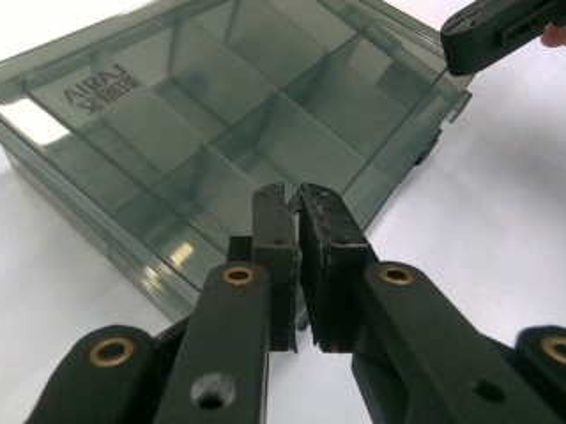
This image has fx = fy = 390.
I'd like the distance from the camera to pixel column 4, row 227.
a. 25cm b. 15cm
b
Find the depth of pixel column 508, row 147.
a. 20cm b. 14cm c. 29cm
c
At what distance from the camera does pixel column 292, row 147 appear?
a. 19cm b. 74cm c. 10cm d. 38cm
a
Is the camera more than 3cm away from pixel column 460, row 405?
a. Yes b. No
a
